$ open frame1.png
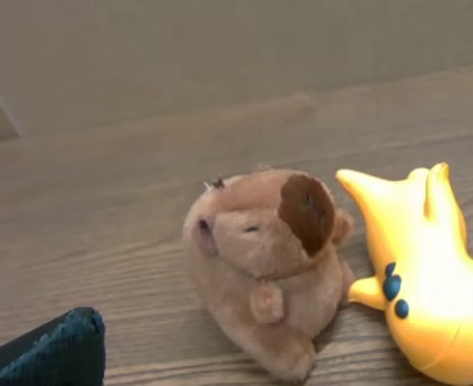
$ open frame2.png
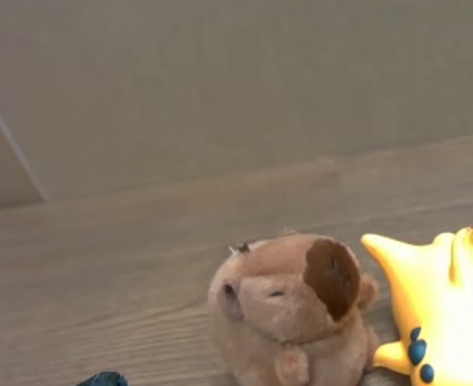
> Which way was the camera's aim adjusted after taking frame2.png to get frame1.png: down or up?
Down
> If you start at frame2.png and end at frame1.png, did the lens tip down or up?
Down
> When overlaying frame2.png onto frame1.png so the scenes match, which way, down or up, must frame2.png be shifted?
Up
